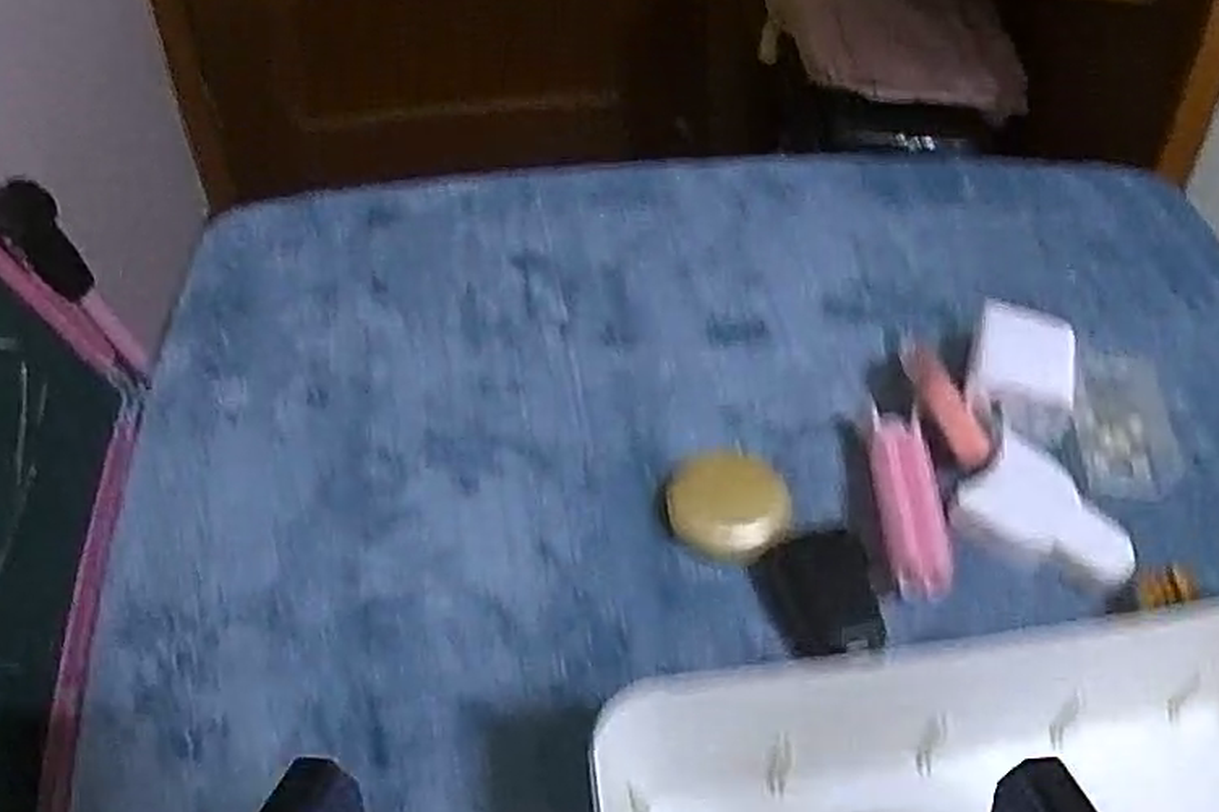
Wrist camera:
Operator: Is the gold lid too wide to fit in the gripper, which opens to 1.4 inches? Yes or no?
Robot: Yes.
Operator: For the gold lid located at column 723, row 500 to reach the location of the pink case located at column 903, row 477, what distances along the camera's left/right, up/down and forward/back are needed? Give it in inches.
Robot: 3.1 inches to the right, 0.4 inches up, 0.0 inches back.
